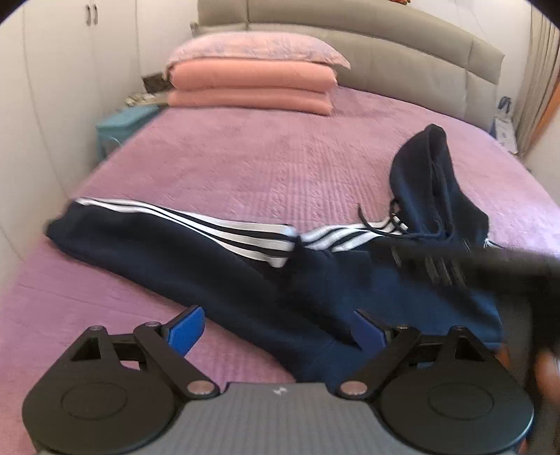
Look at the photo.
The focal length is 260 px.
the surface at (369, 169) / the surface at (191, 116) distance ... 0.60 m
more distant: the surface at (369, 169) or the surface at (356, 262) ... the surface at (369, 169)
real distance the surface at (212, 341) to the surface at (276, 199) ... 0.27 m
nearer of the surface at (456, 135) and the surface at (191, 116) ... the surface at (191, 116)
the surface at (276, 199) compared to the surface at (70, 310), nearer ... the surface at (70, 310)
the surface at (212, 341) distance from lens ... 0.27 m
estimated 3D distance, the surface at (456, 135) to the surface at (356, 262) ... 1.07 m
